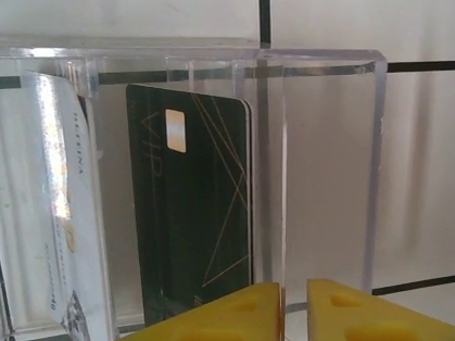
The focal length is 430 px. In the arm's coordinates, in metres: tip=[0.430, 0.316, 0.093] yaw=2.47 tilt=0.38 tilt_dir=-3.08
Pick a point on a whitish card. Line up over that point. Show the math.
Whitish card: at (73, 204)
Where the gripper would land: (235, 193)
Offset right in the picture ≈ -0.049 m
Offset up in the picture ≈ 0.016 m (measured in the arm's xy plane; from this camera angle, the point appears below the landing spot)
Picture right, in the arm's axes = (cos(yaw), sin(yaw)) = (cos(2.47), sin(2.47)) = (-0.783, 0.622)
Picture up, in the arm's axes = (-sin(yaw), cos(yaw)) = (-0.622, -0.783)
Move = offset right × picture right + offset up × picture up = -0.049 × (-0.783, 0.622) + 0.016 × (-0.622, -0.783) = (0.028, -0.043) m
Goal = tip + move = (0.430, 0.316) + (0.028, -0.043) = (0.458, 0.273) m
Length of the move = √(0.028² + (-0.043)²) = 0.051 m
Lined up to begin with (within 0.02 m)? 0.051 ≥ 0.02, so no
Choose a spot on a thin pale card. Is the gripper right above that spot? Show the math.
Thin pale card: at (283, 204)
Where the gripper would land: (235, 193)
Offset right in the picture ≈ 0.018 m
Offset up in the picture ≈ -0.005 m
Picture right, in the arm's axes = (cos(yaw), sin(yaw)) = (cos(2.47), sin(2.47)) = (-0.783, 0.622)
Picture up, in the arm's axes = (-sin(yaw), cos(yaw)) = (-0.622, -0.783)
Move = offset right × picture right + offset up × picture up = 0.018 × (-0.783, 0.622) + (-0.005) × (-0.622, -0.783) = (-0.011, 0.015) m
Goal = tip + move = (0.430, 0.316) + (-0.011, 0.015) = (0.419, 0.331) m
Length of the move = √((-0.011)² + 0.015²) = 0.019 m
Lined up (within 0.02 m)? 0.019 < 0.02, so yes
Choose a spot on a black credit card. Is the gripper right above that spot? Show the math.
Black credit card: at (192, 204)
Where the gripper would land: (235, 193)
Offset right in the picture ≈ -0.018 m
Offset up in the picture ≈ 0.015 m (measured in the arm's xy plane; from this camera angle, the point appears below the landing spot)
Picture right, in the arm's axes = (cos(yaw), sin(yaw)) = (cos(2.47), sin(2.47)) = (-0.783, 0.622)
Picture up, in the arm's axes = (-sin(yaw), cos(yaw)) = (-0.622, -0.783)
Move = offset right × picture right + offset up × picture up = -0.018 × (-0.783, 0.622) + 0.015 × (-0.622, -0.783) = (0.005, -0.023) m
Goal = tip + move = (0.430, 0.316) + (0.005, -0.023) = (0.435, 0.293) m
Length of the move = √(0.005² + (-0.023)²) = 0.024 m
Lined up (within 0.02 m)? 0.024 ≥ 0.02, so no
